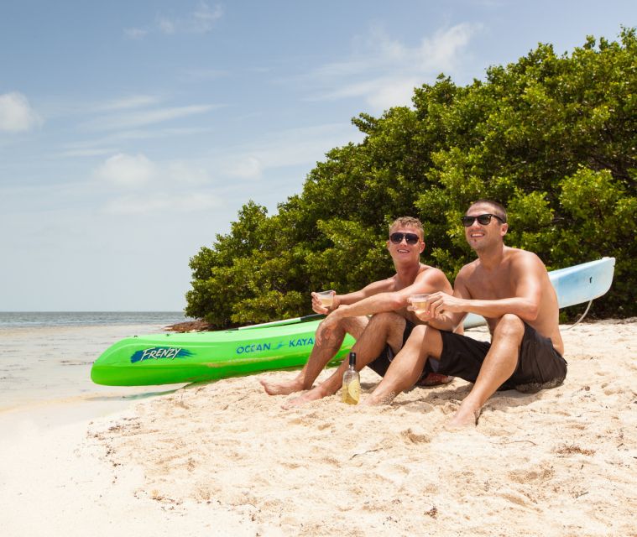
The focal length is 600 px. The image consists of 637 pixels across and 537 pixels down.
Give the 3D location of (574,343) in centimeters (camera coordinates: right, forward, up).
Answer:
(250, 584, -73)

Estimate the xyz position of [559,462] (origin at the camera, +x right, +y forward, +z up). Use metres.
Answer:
(1.06, 2.63, -0.85)

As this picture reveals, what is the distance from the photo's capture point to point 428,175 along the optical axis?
12.9m

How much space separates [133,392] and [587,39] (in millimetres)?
12116

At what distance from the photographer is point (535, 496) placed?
2361 millimetres

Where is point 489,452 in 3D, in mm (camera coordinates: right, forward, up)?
(796, 2779, -857)

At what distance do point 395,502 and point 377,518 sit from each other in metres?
0.13

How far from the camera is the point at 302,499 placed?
8.10 feet

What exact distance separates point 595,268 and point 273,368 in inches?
186

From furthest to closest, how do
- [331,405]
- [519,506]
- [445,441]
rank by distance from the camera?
1. [331,405]
2. [445,441]
3. [519,506]

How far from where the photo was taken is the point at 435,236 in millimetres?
13125

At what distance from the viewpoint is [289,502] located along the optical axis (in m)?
2.44

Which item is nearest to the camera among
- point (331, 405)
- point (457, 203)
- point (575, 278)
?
point (331, 405)

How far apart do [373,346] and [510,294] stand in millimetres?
932

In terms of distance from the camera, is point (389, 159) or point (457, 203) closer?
point (457, 203)

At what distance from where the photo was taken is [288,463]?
2869mm

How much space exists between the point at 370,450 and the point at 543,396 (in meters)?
1.43

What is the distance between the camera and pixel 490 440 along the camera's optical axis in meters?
2.96

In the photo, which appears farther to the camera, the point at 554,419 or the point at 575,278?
the point at 575,278

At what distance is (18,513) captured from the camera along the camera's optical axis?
2604 mm

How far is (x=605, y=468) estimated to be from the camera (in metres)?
2.55

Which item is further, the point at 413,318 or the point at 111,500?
the point at 413,318

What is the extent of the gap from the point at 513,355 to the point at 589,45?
12213 millimetres
